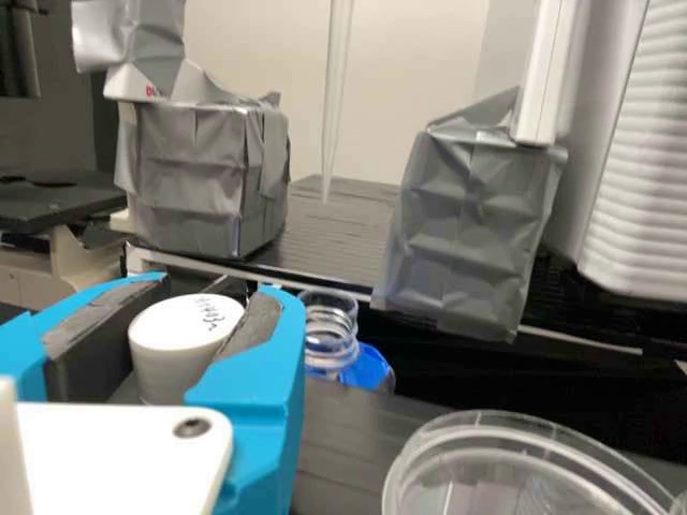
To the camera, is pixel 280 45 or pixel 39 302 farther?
pixel 280 45

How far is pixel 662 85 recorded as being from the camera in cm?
23.5

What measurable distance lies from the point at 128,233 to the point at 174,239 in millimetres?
57

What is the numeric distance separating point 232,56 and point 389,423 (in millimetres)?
863

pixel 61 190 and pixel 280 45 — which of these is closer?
pixel 61 190

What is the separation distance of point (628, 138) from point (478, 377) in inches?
13.48

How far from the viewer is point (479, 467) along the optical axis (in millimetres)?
183

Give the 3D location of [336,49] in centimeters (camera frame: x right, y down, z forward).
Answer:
(-0.4, -12.8, 28.8)

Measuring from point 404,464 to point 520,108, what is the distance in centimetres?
20.6

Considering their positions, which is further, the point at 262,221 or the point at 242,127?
the point at 262,221

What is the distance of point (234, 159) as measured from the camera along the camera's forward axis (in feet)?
1.127

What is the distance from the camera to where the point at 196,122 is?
34.3 centimetres

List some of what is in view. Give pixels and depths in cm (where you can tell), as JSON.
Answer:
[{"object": "open-necked bottle", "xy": [329, 323], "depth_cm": 25.2}, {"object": "cap", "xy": [184, 341]}]

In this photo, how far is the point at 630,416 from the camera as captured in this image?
1.616ft

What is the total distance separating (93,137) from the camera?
1.137 metres

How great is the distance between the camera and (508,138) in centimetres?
27.5

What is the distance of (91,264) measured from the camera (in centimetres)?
42.3

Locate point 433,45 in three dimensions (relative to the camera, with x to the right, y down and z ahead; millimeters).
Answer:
(149, -353, 782)
